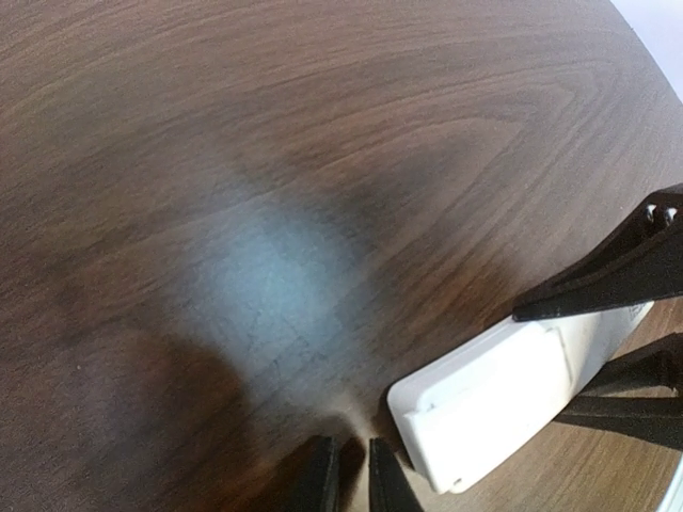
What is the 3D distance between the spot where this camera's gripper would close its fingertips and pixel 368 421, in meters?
0.012

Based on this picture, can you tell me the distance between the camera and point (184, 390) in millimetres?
87

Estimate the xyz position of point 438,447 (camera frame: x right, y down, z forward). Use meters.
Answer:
(0.023, 0.047, 0.084)

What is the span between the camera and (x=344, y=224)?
4.47 inches

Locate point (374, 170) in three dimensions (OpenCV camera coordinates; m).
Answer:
(0.008, -0.034, 0.122)

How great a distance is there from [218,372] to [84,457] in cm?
5.0

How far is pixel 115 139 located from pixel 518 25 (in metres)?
0.247

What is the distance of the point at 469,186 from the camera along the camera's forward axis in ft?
0.442

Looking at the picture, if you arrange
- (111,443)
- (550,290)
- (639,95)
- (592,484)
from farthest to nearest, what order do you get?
(639,95) → (592,484) → (550,290) → (111,443)

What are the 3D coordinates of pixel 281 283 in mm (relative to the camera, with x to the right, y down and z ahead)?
(-20, 5, 103)

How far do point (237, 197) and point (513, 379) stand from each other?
0.100 meters

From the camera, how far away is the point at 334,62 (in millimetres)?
128

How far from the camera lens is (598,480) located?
0.129 metres

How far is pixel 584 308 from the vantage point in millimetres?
91

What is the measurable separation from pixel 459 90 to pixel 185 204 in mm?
128

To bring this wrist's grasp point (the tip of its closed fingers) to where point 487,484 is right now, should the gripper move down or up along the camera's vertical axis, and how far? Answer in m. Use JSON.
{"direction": "down", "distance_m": 0.027}

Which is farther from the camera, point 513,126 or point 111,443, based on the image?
point 513,126

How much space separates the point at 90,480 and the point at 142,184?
9.0 centimetres

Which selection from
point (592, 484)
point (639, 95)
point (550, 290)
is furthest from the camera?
point (639, 95)

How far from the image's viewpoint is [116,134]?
0.312ft

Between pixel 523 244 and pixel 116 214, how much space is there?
0.149 metres

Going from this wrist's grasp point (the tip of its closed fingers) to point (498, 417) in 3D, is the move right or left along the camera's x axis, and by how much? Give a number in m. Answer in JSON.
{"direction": "right", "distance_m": 0.042}

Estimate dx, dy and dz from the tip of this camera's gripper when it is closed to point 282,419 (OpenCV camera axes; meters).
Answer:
(-0.020, -0.010, 0.001)

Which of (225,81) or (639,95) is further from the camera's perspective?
(639,95)

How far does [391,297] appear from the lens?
0.372ft

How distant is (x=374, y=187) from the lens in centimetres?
12.0
